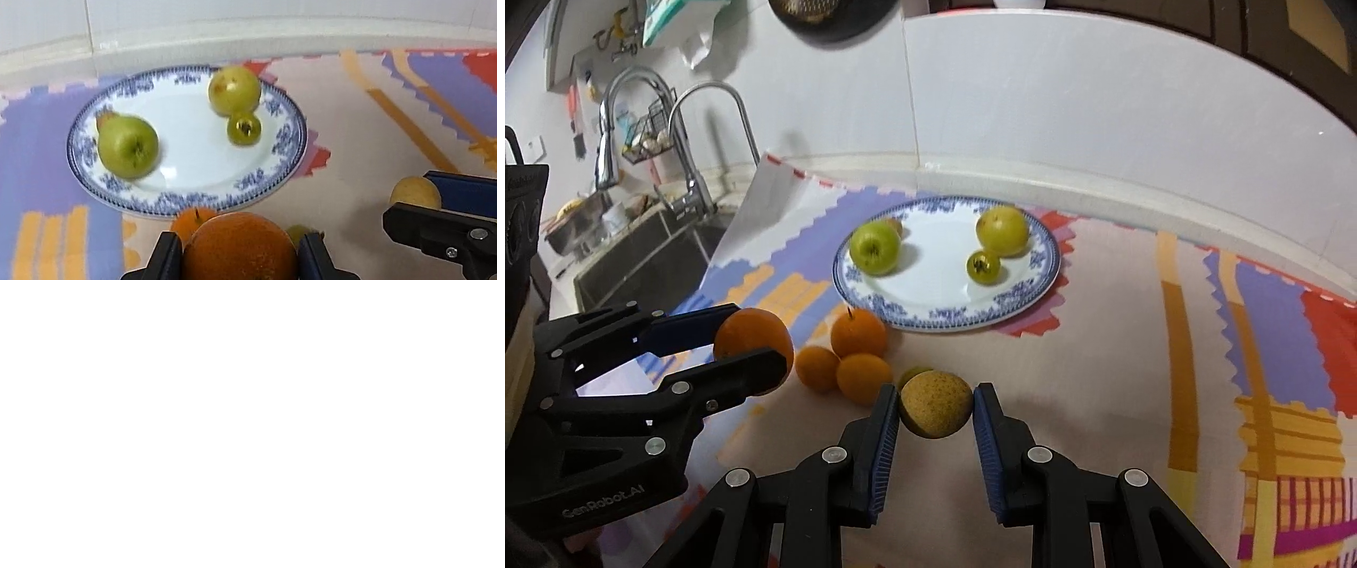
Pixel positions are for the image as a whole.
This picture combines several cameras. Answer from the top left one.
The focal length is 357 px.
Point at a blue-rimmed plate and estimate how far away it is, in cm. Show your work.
Position in the image: (284, 156)
Edge pixels: (66, 155), (306, 126)
Size in the image = sqrt((306 - 66)^2 + (155 - 126)^2) = 242 px
Physical size ≈ 21.6 cm
Distance from the camera = focal length * physical size / size in the image = 357 * 21.6 / 242 = 31.9 cm
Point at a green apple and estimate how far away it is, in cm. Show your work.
Position in the image: (127, 145)
Edge pixels: (127, 114), (129, 182)
Size in the image = sqrt((129 - 127)^2 + (182 - 114)^2) = 68 px
Physical size ≈ 5.2 cm
Distance from the camera = focal length * physical size / size in the image = 357 * 5.2 / 68 = 27.3 cm
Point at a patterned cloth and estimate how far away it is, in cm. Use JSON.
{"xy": [445, 103], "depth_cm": 39.8}
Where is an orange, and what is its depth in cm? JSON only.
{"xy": [239, 270], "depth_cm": 10.2}
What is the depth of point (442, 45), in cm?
48.7
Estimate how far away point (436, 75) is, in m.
0.450
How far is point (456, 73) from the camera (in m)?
0.460
